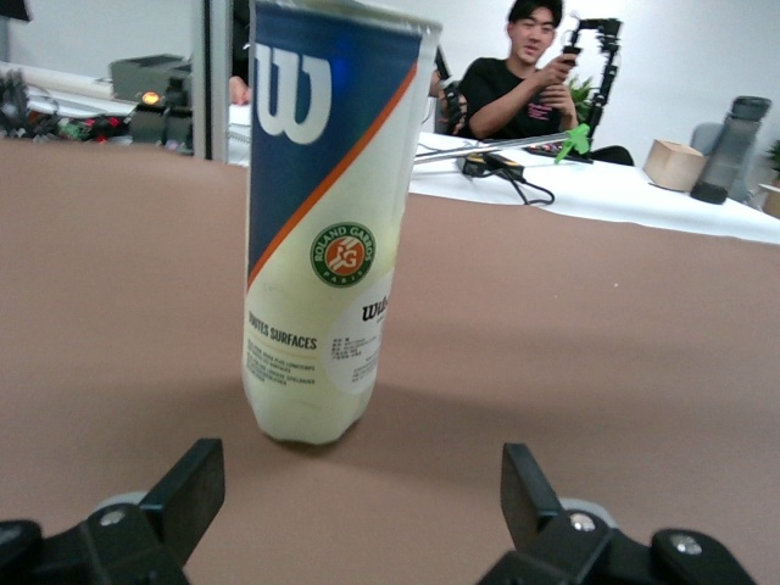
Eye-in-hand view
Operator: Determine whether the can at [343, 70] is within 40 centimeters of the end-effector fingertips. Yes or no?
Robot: yes
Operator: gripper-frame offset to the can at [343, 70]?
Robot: 0.7 centimeters to the left, then 14.1 centimeters up, then 1.3 centimeters forward
